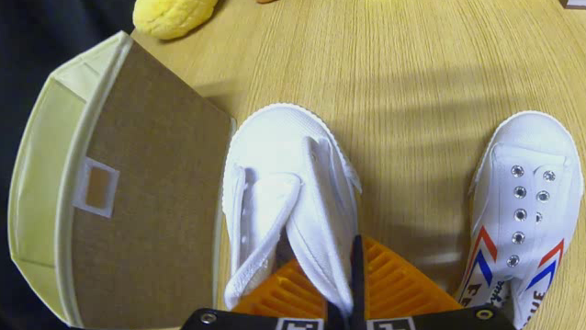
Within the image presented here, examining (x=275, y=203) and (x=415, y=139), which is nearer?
(x=275, y=203)

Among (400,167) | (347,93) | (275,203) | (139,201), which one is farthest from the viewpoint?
(347,93)

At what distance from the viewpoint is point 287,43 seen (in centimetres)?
34.1

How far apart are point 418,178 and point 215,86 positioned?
271 mm

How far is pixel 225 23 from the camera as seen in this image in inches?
16.30

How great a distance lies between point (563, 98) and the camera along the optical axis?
7.30 inches

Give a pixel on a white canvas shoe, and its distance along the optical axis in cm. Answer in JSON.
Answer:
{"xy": [290, 187], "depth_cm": 12.6}

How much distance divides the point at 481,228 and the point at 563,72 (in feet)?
0.675

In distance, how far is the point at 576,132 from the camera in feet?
0.569

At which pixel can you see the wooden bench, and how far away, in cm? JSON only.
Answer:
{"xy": [428, 68], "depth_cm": 25.4}

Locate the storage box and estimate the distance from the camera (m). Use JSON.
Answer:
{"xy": [114, 187], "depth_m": 0.179}

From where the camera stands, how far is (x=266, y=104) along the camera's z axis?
0.317 m

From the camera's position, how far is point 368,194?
0.787ft

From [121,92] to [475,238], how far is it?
0.863 feet

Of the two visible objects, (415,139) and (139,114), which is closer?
(139,114)

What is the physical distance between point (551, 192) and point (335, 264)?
0.152 metres

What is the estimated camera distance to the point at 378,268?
113 mm

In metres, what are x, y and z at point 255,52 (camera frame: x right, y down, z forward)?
(-0.052, -0.160, 0.357)

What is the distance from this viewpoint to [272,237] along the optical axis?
0.391 feet

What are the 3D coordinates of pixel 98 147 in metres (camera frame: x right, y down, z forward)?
(-0.129, -0.006, 0.169)
